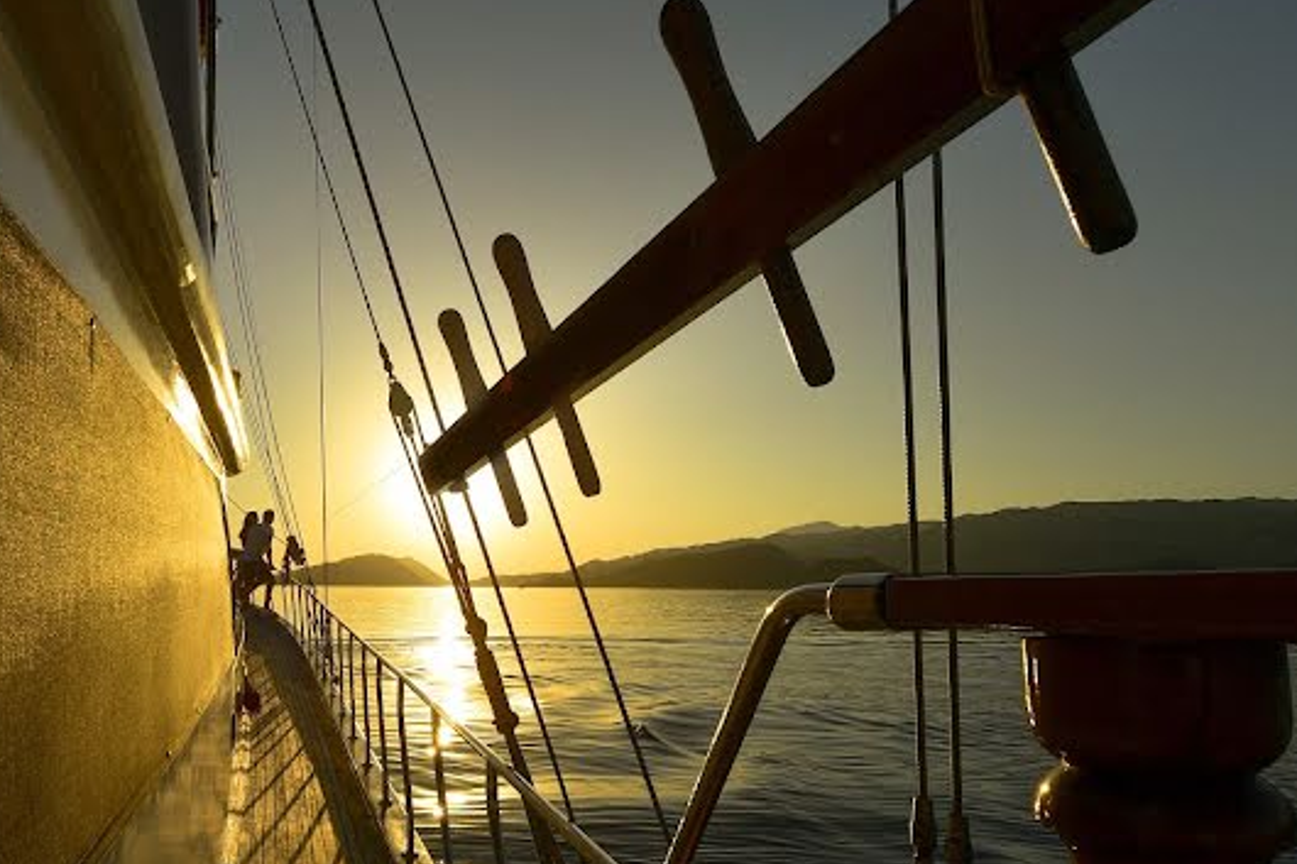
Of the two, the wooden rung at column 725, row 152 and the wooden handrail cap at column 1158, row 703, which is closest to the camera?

The wooden handrail cap.

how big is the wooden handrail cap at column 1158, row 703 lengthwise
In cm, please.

11.9 cm.

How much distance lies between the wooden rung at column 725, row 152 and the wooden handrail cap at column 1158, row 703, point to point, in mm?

691 mm.

